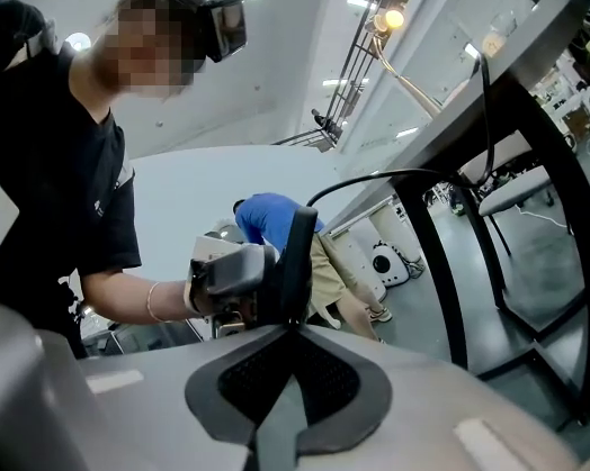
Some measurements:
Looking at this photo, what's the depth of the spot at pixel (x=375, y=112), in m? 2.866
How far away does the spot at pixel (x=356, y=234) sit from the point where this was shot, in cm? 173.9
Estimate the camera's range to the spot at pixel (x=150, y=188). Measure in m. 1.821
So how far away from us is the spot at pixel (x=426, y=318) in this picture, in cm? 80.1
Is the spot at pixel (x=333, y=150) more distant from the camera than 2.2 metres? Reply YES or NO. YES
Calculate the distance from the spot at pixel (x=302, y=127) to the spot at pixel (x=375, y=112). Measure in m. 4.013
